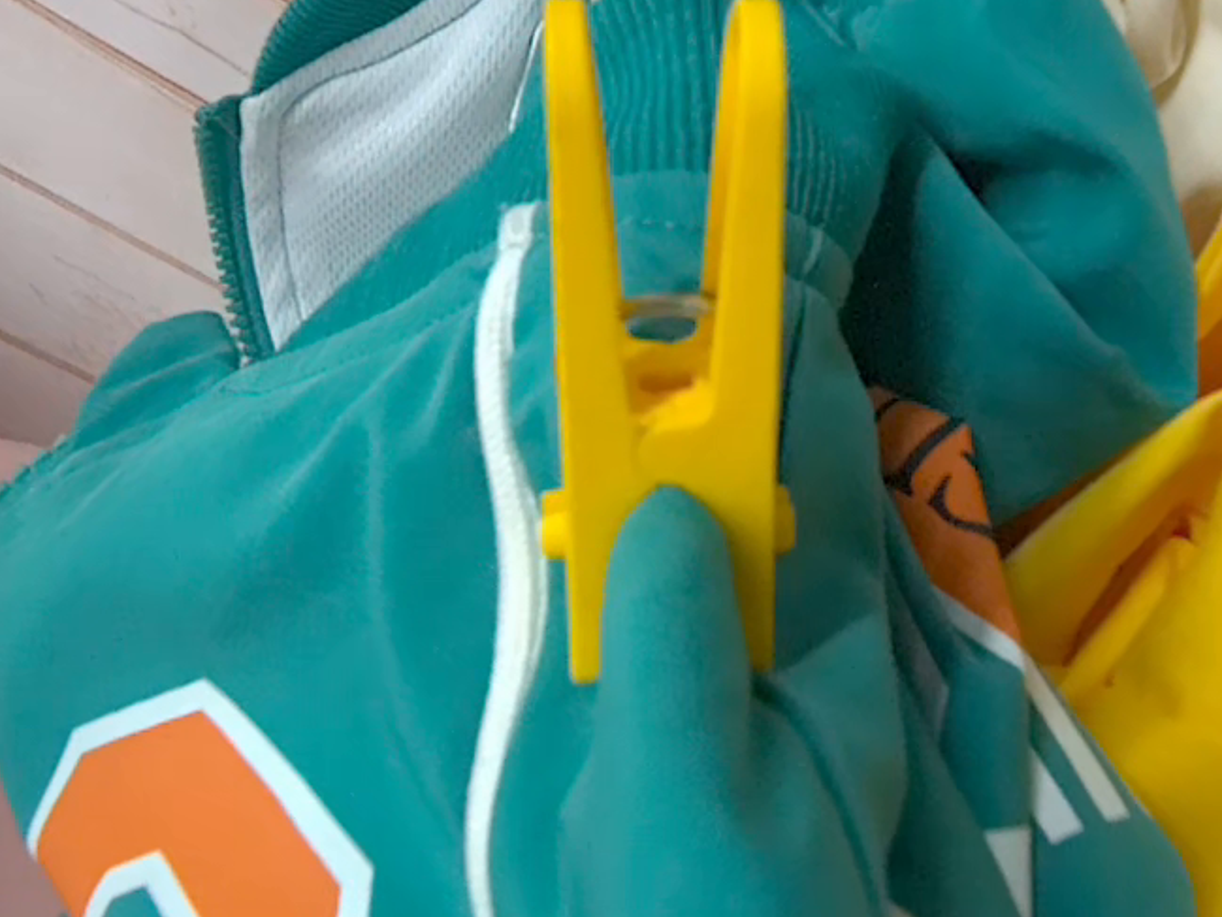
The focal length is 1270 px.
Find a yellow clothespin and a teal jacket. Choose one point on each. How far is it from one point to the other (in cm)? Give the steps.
Yellow clothespin: at (669, 398), depth: about 9.6 cm
Teal jacket: at (418, 876), depth: about 11.1 cm
Offset across the image: about 4.6 cm
Depth offset = 11.1 - 9.6 = 1.5 cm
Distance = sqrt(offset across the image^2 + depth offset^2) = sqrt(4.6^2 + 1.5^2) = 4.8 cm
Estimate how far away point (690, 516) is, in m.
0.091
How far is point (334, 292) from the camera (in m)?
0.168
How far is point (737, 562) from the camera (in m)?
0.093
